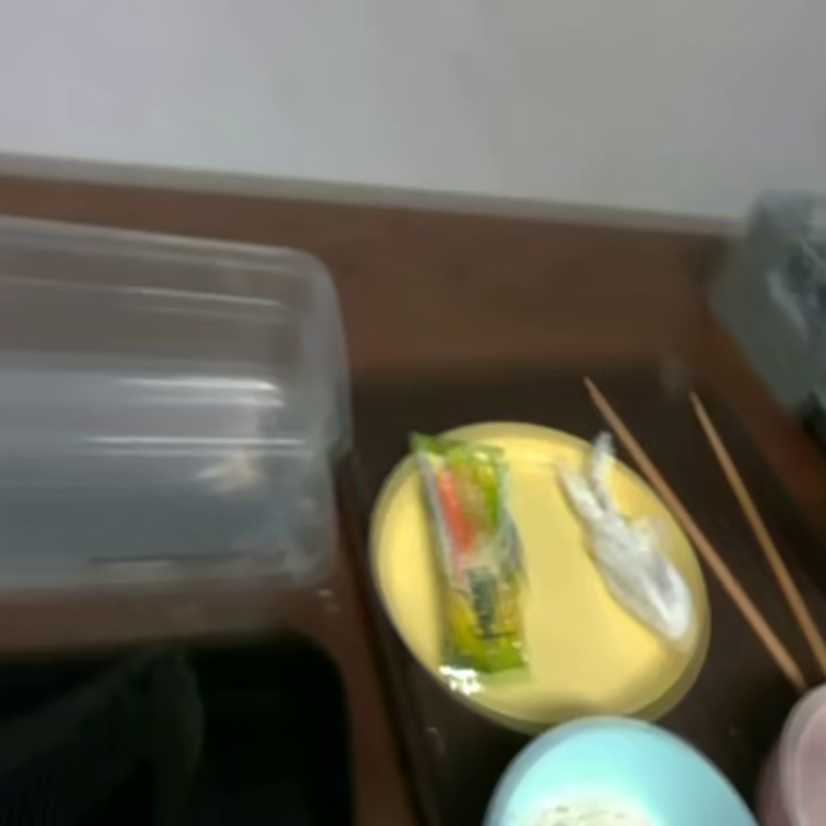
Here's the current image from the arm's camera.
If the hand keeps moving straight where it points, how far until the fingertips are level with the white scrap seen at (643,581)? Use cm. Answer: 25.1 cm.
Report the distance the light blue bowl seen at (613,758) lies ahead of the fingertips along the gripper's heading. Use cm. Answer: 15.1 cm.
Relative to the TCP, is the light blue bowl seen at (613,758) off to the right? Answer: Yes.
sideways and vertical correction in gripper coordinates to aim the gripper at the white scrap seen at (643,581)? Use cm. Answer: Right by 6.9 cm / down by 18.6 cm.
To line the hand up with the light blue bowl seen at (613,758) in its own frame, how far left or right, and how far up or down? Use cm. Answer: Right by 4.3 cm / down by 20.2 cm.
